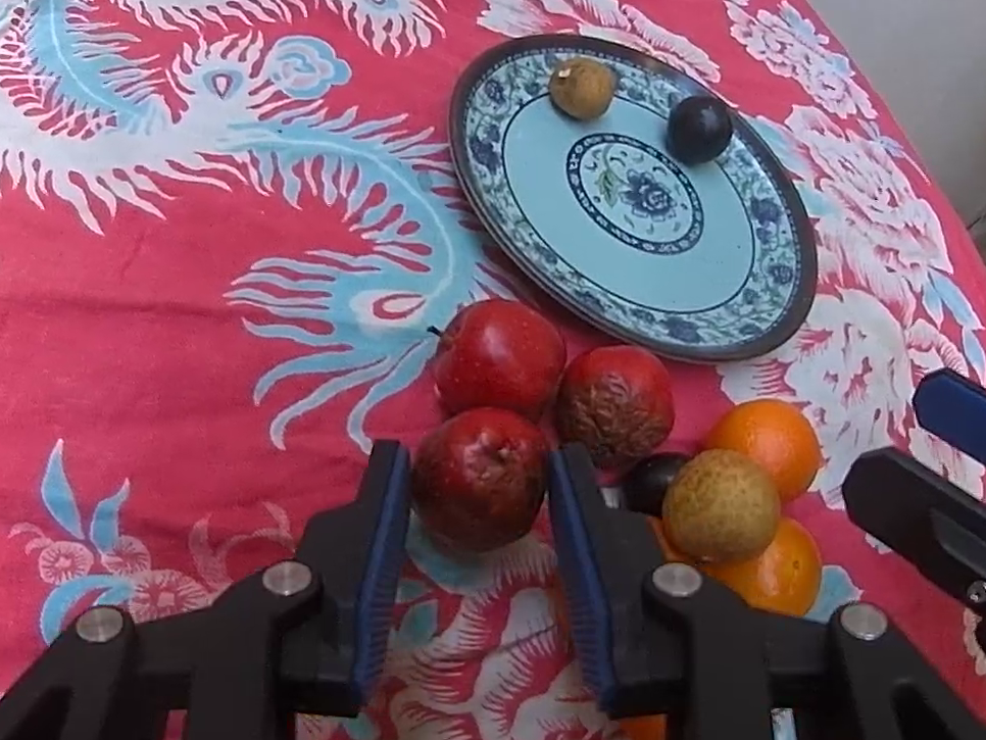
If this photo were rotated a quarter turn anticlockwise, which part would the dark plum end up in, bottom or top?
[A] top
[B] bottom
A

Would the part of the blue patterned plate near [715, 277] be in the half of this photo touching the neighbouring image if the neighbour went on the right?
[A] yes
[B] no
A

